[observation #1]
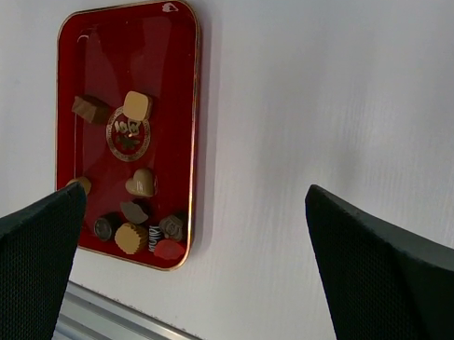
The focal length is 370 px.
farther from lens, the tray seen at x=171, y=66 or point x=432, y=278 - The tray seen at x=171, y=66.
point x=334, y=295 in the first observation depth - 12.4cm.
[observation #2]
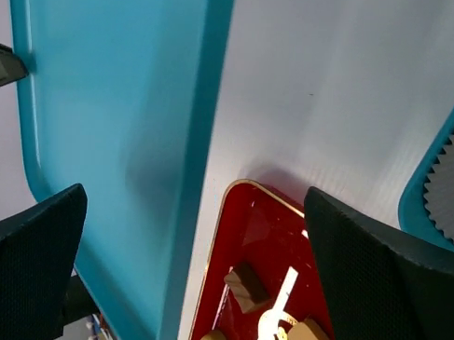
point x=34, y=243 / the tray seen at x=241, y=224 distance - 21.3cm.
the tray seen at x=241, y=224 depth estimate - 30.1cm.
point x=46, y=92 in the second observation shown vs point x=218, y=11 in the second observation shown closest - Point x=218, y=11 in the second observation shown.
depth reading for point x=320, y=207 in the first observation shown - 13.8cm.
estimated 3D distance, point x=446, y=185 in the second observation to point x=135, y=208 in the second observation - 14.0cm.
